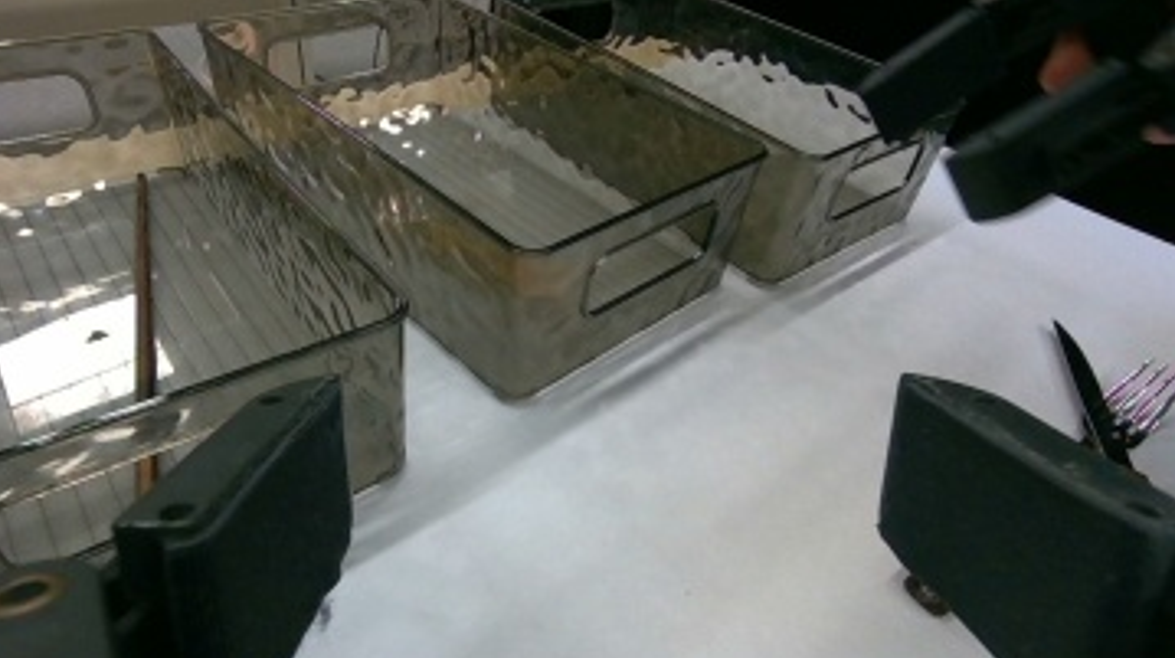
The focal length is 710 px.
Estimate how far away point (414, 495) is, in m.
0.255
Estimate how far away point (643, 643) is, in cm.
22.3
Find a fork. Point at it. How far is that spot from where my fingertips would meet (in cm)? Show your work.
Where the fingertips would meet: pixel (627, 404), depth ≈ 11.2 cm
Fork: pixel (1143, 394), depth ≈ 34.7 cm
Forward = object depth - fingertip depth = 34.7 - 11.2 = 23.5 cm
Right of the fingertips ≈ 27.8 cm
Down from the fingertips ≈ 0.9 cm
Total distance = √(forward² + right² + down²) = √(23.5² + 27.8² + 0.9²) = 36.4 cm
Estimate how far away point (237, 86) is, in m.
0.361
